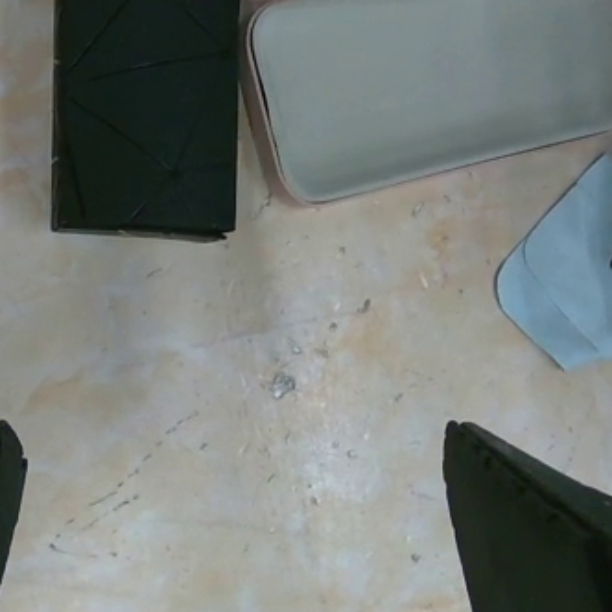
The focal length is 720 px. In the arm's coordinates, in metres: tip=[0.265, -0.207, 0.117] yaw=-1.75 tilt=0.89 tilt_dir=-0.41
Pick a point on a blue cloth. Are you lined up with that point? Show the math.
Blue cloth: at (561, 292)
Spot straight below the gripper: (154, 402)
Offset right in the image ≈ 0.165 m
Offset up in the image ≈ 0.040 m
Image right, in the arm's axes = (cos(yaw), sin(yaw)) = (cos(-1.75), sin(-1.75)) = (-0.178, -0.984)
Image up, in the arm's axes = (-sin(yaw), cos(yaw)) = (0.984, -0.178)
Move = offset right × image right + offset up × image up = 0.165 × (-0.178, -0.984) + 0.040 × (0.984, -0.178) = (0.010, -0.169) m
New position = tip + move = (0.265, -0.207) + (0.010, -0.169) = (0.275, -0.376) m
Distance to move = √(0.010² + (-0.169)²) = 0.169 m
Lined up (within 0.02 m)? 0.169 ≥ 0.02, so no
